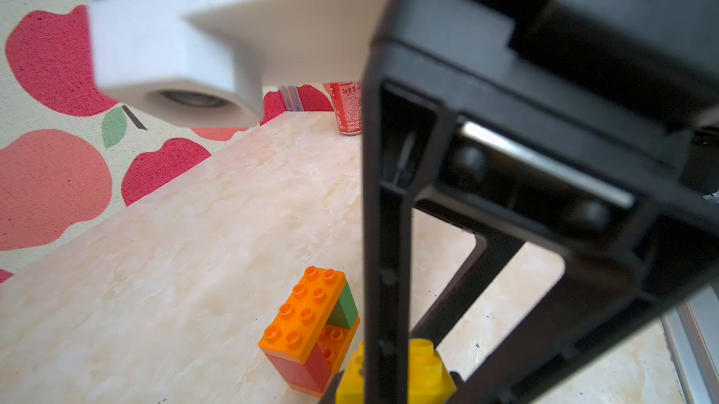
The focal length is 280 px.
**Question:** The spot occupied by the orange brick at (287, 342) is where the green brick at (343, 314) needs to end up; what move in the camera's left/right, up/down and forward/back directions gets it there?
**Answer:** 2.5 cm to the left, then 0.2 cm down, then 4.6 cm back.

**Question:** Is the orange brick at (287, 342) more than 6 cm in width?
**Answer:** Nope.

